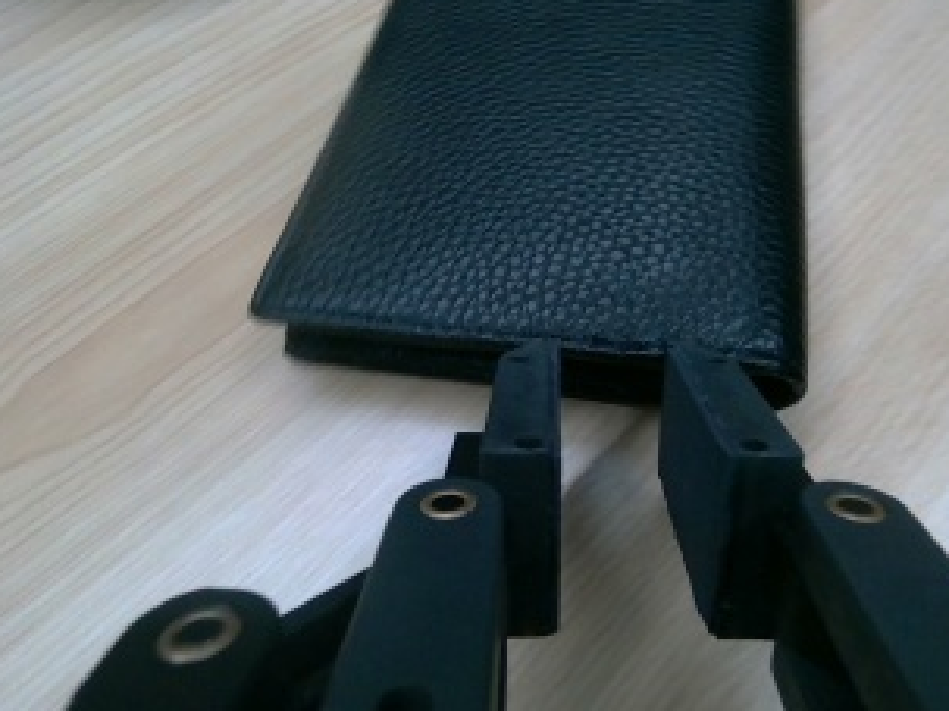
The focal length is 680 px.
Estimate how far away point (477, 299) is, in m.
0.10
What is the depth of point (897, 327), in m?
0.13
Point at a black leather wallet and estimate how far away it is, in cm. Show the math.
Location: (552, 195)
Edges: (302, 195), (800, 195)
Span in the image = 800 - 302 = 498 px
True span: about 9.2 cm
Distance = focal length * true span / span in the image = 680 * 9.2 / 498 = 12.6 cm
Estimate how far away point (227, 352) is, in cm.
13.5
